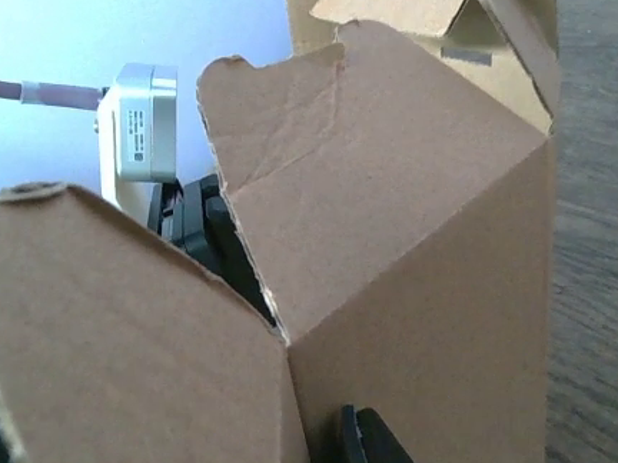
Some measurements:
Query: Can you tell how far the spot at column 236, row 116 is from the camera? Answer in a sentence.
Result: I'd say 12.6 centimetres.
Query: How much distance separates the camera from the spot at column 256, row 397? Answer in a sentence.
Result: Its depth is about 7.1 centimetres.
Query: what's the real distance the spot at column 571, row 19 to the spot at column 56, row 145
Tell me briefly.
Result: approx 58.8 centimetres
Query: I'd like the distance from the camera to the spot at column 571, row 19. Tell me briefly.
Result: Somewhere near 46.7 centimetres.
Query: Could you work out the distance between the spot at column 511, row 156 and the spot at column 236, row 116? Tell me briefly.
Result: 6.0 centimetres or so.
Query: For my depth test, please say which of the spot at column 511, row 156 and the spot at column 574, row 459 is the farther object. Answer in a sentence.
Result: The spot at column 574, row 459 is the more distant one.
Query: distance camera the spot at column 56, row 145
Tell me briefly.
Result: Depth: 69.7 centimetres.
